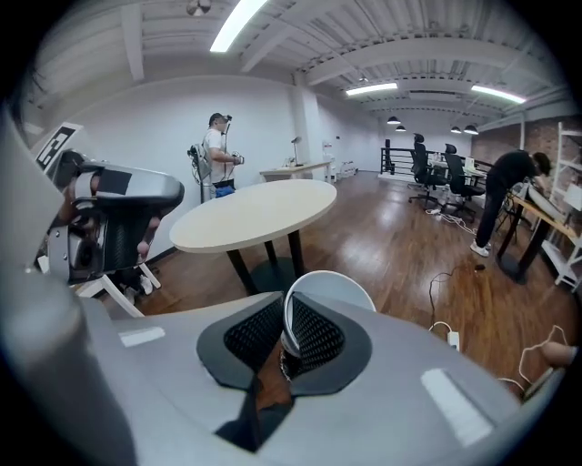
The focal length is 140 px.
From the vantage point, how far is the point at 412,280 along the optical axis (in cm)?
80.9

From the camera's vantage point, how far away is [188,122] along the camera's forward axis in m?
1.320

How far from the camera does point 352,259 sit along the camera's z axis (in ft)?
3.729

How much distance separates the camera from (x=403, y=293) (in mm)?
754

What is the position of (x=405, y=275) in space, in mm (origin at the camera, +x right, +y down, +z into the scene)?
(889, 370, 868)

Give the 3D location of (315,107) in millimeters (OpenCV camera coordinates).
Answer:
(507, -2651, 2422)

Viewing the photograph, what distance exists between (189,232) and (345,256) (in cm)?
116.8

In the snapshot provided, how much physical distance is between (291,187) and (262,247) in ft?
2.988

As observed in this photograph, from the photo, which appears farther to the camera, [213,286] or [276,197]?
[213,286]

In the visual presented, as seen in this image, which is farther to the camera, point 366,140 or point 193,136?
point 366,140

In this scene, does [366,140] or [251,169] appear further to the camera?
[366,140]

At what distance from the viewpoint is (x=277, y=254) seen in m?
1.368

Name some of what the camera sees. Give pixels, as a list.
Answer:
- cup (329, 289)

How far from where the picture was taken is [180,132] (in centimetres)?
130.2

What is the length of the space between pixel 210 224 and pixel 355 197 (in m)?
2.521

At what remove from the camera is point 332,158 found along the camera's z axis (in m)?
3.227

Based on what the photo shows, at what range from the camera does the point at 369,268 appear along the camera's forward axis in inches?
40.11

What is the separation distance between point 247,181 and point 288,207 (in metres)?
1.979
